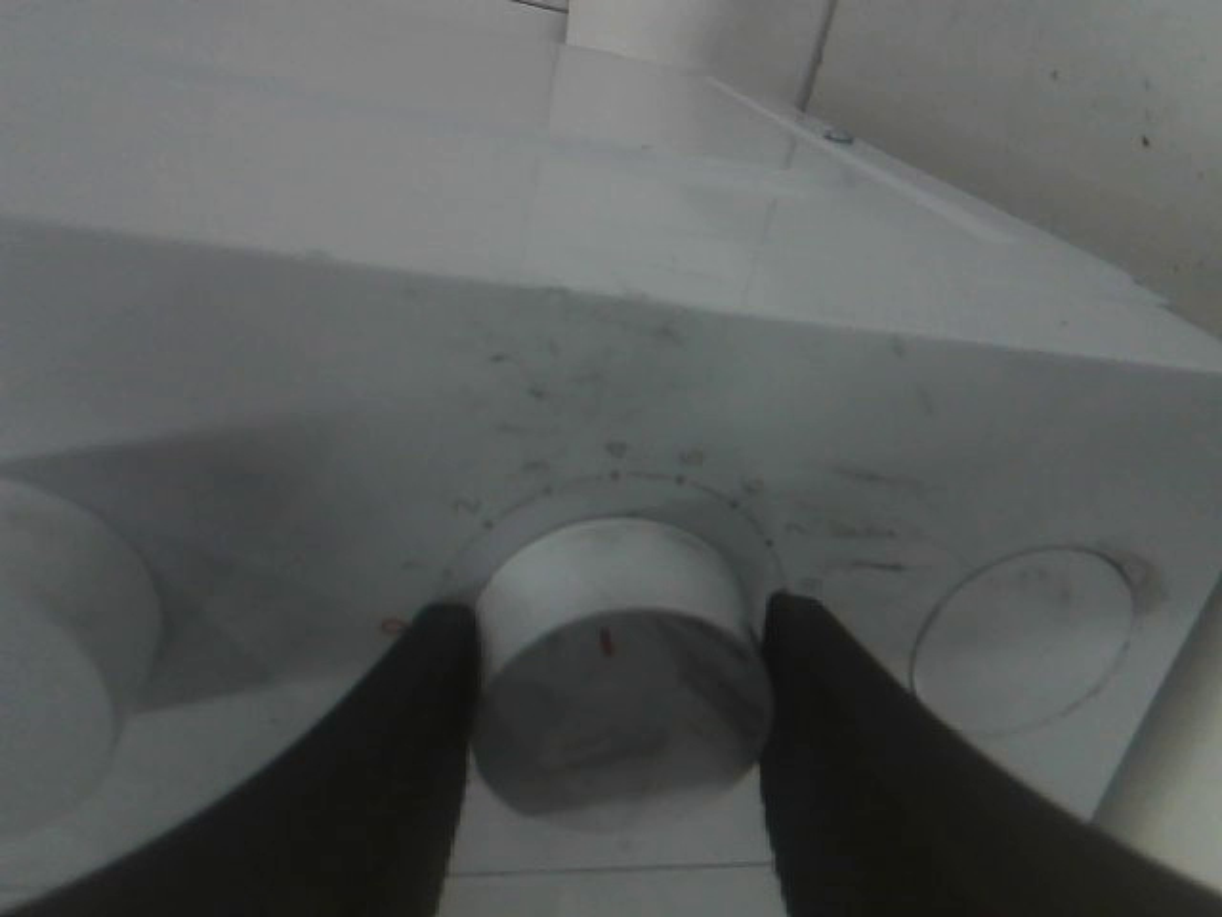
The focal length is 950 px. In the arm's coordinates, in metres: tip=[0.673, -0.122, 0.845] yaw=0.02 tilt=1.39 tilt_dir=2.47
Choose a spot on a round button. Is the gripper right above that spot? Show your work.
Round button: pixel (1032, 640)
Going straight down, the gripper lands at: (612, 669)
Offset right in the image: about -0.003 m
Offset up in the image: about 0.005 m
Image right, in the arm's axes = (cos(yaw), sin(yaw)) = (cos(0.02), sin(0.02)) = (1.000, 0.020)
Image up, in the arm's axes = (-sin(yaw), cos(yaw)) = (-0.020, 1.000)
Move = offset right * image right + offset up * image up = -0.003 * (1.000, 0.020) + 0.005 * (-0.020, 1.000) = (-0.003, 0.005) m
Goal = tip + move = (0.673, -0.122) + (-0.003, 0.005) = (0.670, -0.117) m
Length of the move = sqrt((-0.003)^2 + 0.005^2) = 0.006 m
Lined up (within 0.02 m)? 0.006 < 0.02, so yes
